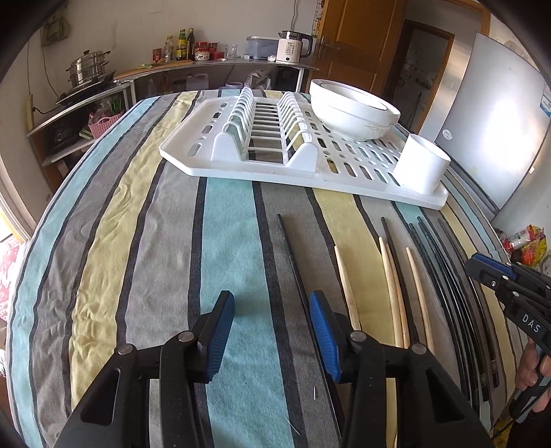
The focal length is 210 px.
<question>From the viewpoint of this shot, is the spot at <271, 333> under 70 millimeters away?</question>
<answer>No</answer>
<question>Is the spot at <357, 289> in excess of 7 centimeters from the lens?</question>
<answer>Yes</answer>
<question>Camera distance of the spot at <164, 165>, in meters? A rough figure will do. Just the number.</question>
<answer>0.20</answer>
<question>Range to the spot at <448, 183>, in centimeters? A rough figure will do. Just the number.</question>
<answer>31</answer>
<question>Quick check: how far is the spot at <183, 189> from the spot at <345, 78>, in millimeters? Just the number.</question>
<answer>1695</answer>
